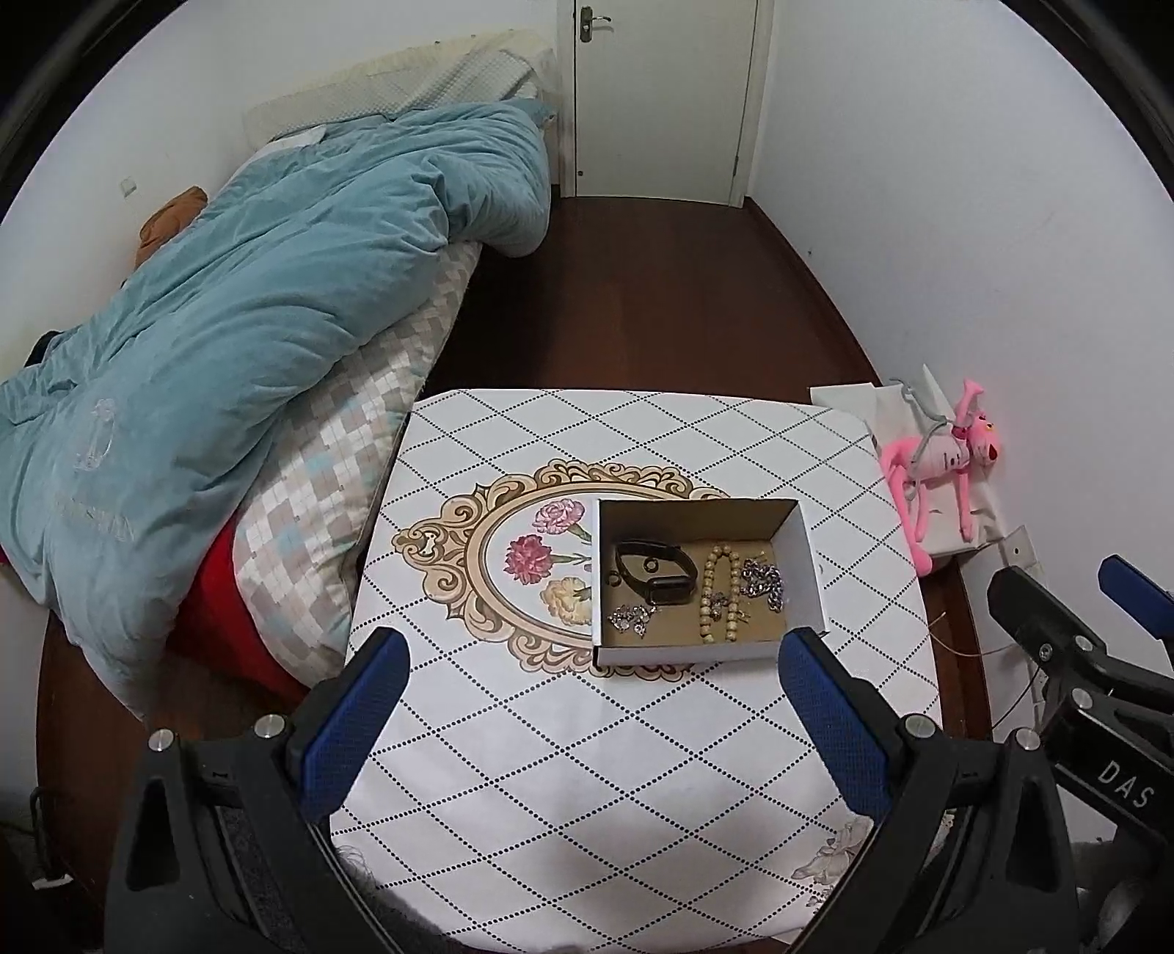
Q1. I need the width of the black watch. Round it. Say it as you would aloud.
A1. seven centimetres

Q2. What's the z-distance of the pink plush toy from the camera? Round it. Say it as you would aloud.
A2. seventy centimetres

